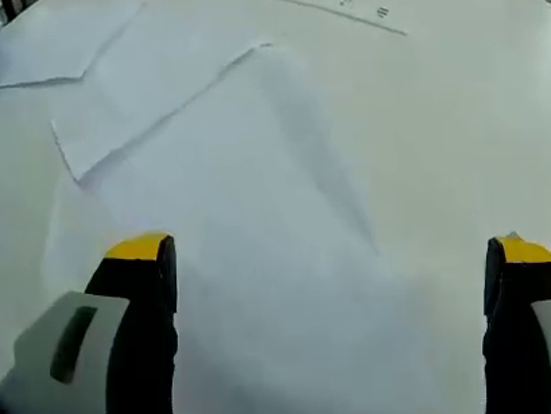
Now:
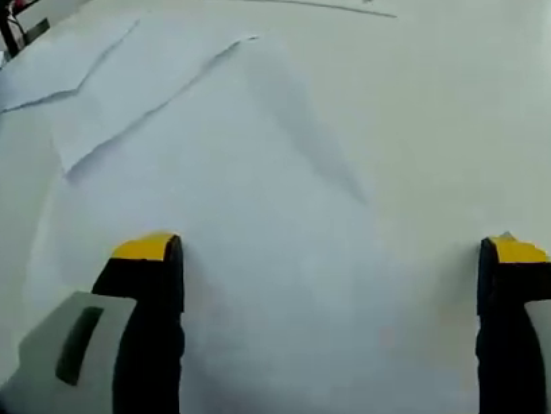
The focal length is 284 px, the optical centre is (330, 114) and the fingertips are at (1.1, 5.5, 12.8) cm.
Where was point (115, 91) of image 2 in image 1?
[123, 86]
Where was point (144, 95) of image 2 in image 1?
[156, 97]
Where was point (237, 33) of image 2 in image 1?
[251, 37]
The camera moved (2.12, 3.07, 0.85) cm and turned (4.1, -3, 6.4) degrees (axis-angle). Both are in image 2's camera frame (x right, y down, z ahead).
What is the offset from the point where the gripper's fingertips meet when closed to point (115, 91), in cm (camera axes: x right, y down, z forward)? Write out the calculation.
In image 1: (123, 86)
Lens distortion: too large to triangulate
Estimated depth ≈ 19.7 cm
Right of the camera ≈ -19.0 cm
Down from the camera ≈ -2.1 cm
From the fingertips = (right, down, depth) − fingertips = (-19.0, -2.1, 19.7) − (1.1, 5.5, 12.8) = (-20.1, -7.6, 6.9) cm
Between the fingers? no
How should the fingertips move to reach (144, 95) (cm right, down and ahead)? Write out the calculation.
In image 1: (156, 97)
Lens distortion: too large to triangulate
Estimated depth ≈ 19.2 cm
Right of the camera ≈ -14.9 cm
Down from the camera ≈ -1.5 cm
From the fingertips = (right, down, depth) − fingertips = (-14.9, -1.5, 19.2) − (1.1, 5.5, 12.8) = (-16.0, -7.0, 6.4) cm
Between the fingers? no
